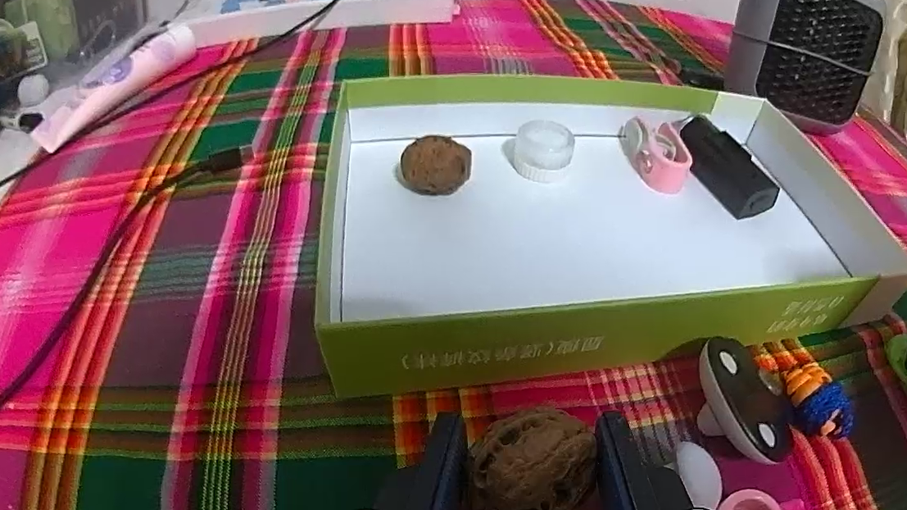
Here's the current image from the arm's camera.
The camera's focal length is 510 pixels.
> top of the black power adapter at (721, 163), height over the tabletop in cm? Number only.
2.4
